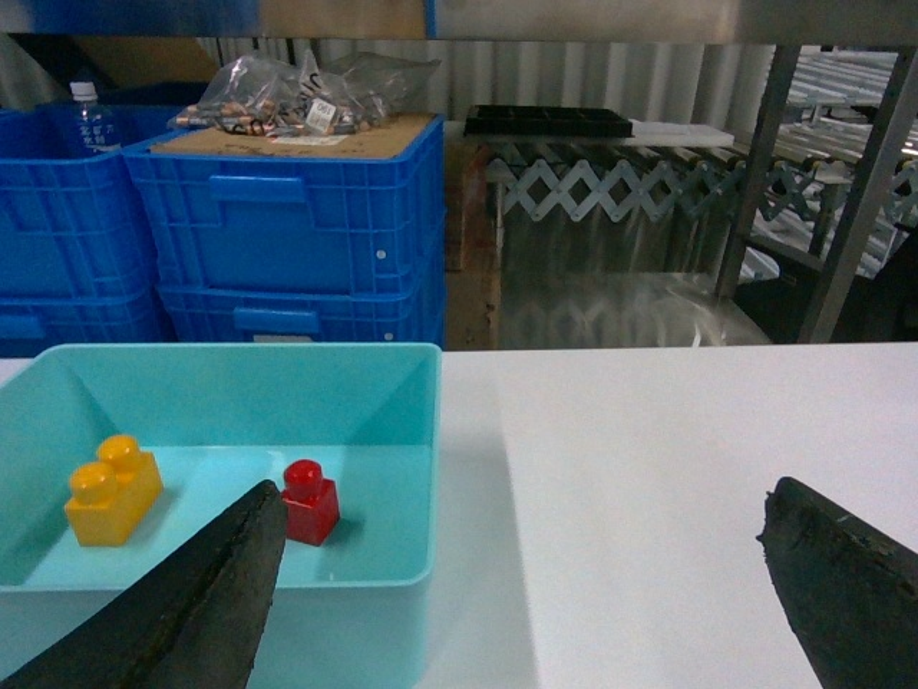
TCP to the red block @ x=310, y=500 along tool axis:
21.2 cm.
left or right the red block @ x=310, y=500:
Left.
